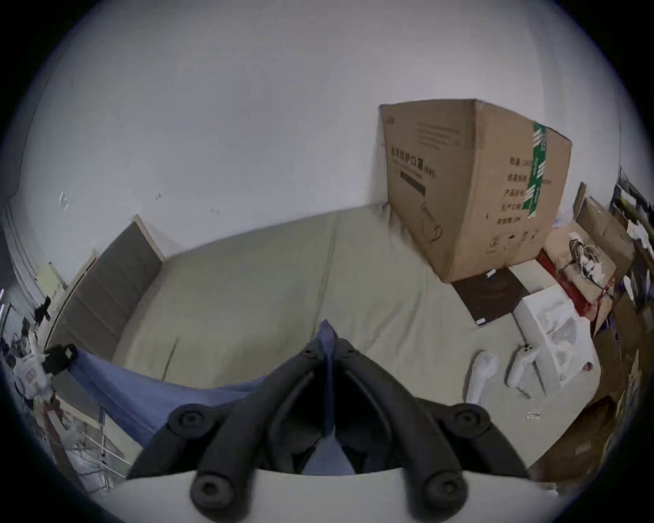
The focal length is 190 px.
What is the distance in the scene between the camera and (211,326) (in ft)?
1.826

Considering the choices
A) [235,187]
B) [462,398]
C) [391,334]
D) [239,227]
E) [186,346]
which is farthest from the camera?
[239,227]

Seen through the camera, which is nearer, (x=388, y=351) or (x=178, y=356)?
(x=388, y=351)

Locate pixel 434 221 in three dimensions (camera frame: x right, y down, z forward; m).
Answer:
(0.331, -0.126, 0.530)

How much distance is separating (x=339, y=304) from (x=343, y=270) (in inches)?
5.43

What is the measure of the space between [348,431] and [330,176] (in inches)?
37.53

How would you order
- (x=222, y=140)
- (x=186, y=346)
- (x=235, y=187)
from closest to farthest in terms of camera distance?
(x=186, y=346) → (x=222, y=140) → (x=235, y=187)

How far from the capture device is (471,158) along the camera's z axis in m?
0.289

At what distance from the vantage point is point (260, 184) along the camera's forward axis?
2.867 ft

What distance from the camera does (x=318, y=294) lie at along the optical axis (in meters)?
0.586

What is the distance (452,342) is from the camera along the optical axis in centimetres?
38.3

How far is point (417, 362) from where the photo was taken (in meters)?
0.374

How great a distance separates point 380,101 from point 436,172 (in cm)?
52.0

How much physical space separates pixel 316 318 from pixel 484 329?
1.521 ft

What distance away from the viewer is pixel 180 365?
0.447 meters

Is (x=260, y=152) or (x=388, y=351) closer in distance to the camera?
(x=388, y=351)

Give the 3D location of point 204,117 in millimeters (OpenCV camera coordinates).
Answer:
(-565, -670, 612)

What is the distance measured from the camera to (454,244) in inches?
17.59

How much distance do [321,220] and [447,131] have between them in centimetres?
69.0

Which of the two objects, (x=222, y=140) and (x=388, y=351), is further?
(x=222, y=140)

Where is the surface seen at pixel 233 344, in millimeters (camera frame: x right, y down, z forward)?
(-276, 241, 495)

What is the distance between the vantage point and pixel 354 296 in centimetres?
55.5

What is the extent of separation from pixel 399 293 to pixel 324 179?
0.649 metres
